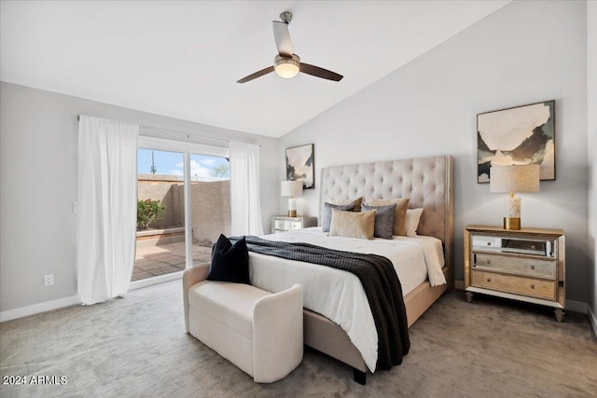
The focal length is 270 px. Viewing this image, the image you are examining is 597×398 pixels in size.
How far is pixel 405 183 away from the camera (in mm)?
3791

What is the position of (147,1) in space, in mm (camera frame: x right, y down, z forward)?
(-1239, -1627, 2258)

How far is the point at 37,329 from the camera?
104 inches

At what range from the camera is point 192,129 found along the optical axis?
14.3 ft

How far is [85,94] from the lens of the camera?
327 centimetres

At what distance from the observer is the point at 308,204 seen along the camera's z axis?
17.0 ft

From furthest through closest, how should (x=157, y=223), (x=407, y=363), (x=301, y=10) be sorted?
(x=157, y=223), (x=301, y=10), (x=407, y=363)

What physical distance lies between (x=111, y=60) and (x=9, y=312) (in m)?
2.82

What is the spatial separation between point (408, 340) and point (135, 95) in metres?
3.98

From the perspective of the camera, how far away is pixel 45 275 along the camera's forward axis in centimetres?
305

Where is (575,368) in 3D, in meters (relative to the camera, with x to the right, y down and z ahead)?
(1.90, 1.17, 1.89)

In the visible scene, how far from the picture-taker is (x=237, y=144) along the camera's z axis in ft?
15.9

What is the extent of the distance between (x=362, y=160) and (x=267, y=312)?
322 cm

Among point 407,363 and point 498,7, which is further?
point 498,7

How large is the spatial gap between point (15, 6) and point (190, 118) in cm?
220

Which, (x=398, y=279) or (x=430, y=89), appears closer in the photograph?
(x=398, y=279)

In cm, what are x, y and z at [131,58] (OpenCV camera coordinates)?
(-174, -146, 285)

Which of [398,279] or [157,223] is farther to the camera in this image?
[157,223]

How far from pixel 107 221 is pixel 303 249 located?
101 inches

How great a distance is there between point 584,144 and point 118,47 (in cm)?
469

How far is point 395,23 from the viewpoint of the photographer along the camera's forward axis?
3070mm

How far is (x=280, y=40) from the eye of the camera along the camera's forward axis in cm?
227

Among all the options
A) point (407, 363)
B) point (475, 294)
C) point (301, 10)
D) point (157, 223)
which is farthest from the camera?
point (157, 223)
